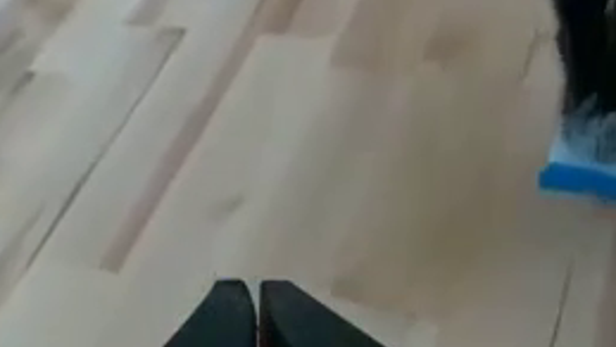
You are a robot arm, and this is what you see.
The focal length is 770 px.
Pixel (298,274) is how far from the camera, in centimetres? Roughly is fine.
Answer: It's roughly 30 cm from the lens.
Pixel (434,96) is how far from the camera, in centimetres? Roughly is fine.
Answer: It's roughly 35 cm from the lens.
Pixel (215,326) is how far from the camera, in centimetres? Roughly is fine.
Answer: It's roughly 9 cm from the lens.
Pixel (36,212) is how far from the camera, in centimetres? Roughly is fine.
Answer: It's roughly 35 cm from the lens.
